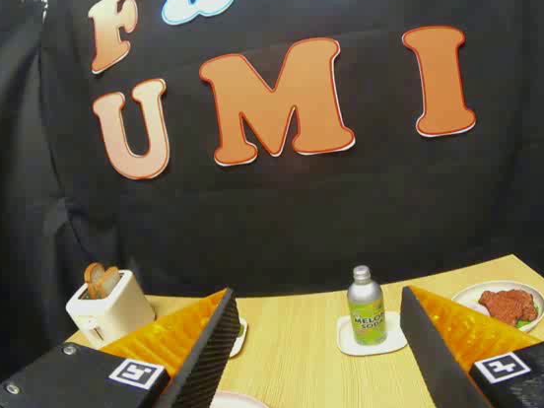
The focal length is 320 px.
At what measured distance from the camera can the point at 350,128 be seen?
0.694 m

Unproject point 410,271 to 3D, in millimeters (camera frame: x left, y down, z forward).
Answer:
(-354, 214, 778)

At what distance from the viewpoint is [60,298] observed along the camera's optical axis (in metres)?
0.898

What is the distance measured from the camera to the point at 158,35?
715 mm

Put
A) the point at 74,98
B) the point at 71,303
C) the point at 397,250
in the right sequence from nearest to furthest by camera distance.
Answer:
the point at 71,303 < the point at 397,250 < the point at 74,98

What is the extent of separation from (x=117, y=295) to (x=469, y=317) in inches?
24.64

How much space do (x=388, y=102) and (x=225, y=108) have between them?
386mm

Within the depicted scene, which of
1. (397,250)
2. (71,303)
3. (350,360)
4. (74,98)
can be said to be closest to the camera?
(350,360)

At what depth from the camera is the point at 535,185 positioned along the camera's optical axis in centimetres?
63.6

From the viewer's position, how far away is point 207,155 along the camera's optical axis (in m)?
0.791

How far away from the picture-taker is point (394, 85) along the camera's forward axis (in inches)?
25.15

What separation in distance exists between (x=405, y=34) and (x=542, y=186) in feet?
1.916

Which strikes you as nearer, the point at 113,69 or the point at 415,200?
the point at 415,200

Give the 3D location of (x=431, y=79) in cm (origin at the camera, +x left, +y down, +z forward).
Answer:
(-35.8, -32.0, 61.6)

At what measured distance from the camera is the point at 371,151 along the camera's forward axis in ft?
2.301

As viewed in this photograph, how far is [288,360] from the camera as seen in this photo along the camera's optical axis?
0.518 m

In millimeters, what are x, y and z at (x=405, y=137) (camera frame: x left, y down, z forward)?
(-302, -170, 674)

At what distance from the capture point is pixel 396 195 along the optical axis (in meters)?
0.723

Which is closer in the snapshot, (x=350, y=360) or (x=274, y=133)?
(x=350, y=360)

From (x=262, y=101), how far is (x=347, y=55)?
0.231 m

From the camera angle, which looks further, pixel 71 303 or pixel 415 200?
pixel 415 200

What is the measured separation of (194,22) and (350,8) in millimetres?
393

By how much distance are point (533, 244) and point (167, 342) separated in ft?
3.154
